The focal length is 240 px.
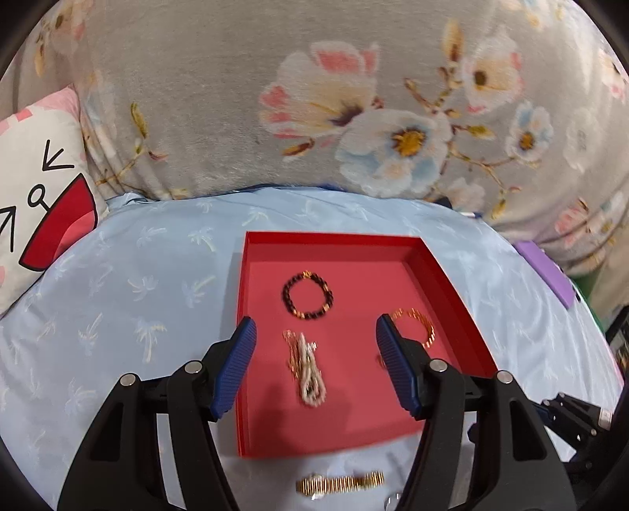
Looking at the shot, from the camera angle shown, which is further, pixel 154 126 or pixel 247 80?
pixel 154 126

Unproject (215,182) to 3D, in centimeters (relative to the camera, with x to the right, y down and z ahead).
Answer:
(-18.7, -13.6, 41.5)

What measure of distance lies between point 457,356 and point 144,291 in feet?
1.27

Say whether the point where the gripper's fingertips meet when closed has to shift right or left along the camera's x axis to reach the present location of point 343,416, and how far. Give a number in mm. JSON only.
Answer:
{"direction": "right", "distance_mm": 26}

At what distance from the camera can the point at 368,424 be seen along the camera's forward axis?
0.17 metres

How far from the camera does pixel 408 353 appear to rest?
8.4 cm

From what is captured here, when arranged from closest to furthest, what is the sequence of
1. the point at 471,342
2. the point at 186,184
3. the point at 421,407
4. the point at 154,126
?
1. the point at 421,407
2. the point at 471,342
3. the point at 154,126
4. the point at 186,184

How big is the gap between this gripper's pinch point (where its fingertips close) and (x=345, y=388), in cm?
11.9

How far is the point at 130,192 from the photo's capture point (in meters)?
0.37

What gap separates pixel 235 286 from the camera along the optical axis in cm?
27.8

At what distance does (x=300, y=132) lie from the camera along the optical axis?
14.25 inches

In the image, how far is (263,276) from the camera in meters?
0.30

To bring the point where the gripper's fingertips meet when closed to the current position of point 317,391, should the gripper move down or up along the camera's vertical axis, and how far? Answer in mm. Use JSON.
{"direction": "down", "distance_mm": 85}

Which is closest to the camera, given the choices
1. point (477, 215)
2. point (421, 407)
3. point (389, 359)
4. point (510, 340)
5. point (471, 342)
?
point (421, 407)

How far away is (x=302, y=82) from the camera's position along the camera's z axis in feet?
0.96

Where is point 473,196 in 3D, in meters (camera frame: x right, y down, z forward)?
(0.378, -0.140, 0.474)

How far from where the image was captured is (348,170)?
1.409 feet

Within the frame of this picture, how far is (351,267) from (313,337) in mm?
124

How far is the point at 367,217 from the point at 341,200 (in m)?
0.07

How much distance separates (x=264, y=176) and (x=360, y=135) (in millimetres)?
188

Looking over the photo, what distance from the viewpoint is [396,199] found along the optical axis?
0.47m

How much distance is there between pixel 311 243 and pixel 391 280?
4.78 inches

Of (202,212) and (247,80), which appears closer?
(247,80)

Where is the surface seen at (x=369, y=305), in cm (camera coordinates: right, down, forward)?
(6.6, 6.0, 28.5)

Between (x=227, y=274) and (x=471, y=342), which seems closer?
(x=471, y=342)

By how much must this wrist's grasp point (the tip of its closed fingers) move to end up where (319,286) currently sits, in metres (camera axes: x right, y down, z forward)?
(0.006, 0.003, 0.165)

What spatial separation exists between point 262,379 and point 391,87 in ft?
1.40
